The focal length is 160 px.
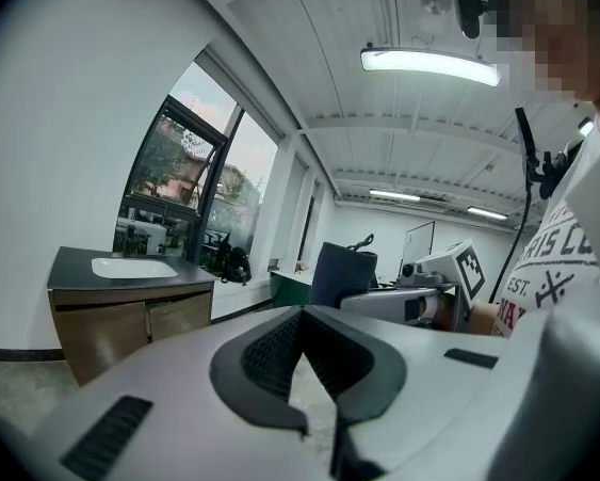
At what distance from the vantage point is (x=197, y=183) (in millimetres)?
1429

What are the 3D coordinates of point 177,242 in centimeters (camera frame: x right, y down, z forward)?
(-124.9, 3.9, 141.8)

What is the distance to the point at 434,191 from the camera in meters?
2.819

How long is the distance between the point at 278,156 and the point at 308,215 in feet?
5.836

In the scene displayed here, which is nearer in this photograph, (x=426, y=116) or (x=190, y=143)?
(x=190, y=143)

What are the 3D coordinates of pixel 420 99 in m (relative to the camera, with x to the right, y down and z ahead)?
(1.224, -1.396, 1.044)

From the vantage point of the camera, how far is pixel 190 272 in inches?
34.68

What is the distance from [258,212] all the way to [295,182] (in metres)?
0.982

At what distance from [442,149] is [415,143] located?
0.487 m

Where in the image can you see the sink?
[130,267]

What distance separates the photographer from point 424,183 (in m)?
2.861

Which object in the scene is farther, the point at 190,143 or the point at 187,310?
the point at 190,143

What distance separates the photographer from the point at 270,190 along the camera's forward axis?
2.226m

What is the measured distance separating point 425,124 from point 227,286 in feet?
10.297

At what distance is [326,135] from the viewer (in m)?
2.454

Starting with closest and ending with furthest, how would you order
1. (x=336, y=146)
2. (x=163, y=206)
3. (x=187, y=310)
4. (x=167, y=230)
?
(x=187, y=310) < (x=163, y=206) < (x=167, y=230) < (x=336, y=146)

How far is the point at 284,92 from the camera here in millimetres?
1473

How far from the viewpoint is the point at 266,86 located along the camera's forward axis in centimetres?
138.4
